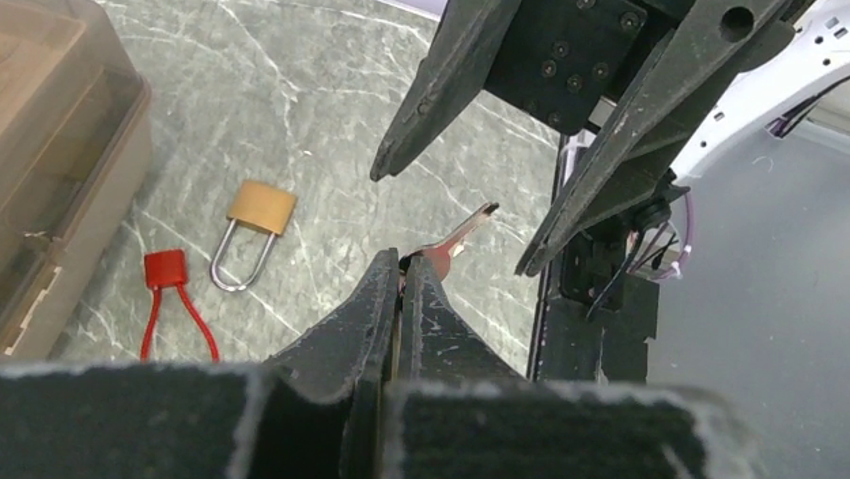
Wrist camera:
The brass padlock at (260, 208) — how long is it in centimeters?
11.3cm.

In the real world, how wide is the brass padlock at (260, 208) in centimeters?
4.9cm.

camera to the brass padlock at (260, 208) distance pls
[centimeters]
58.6cm.

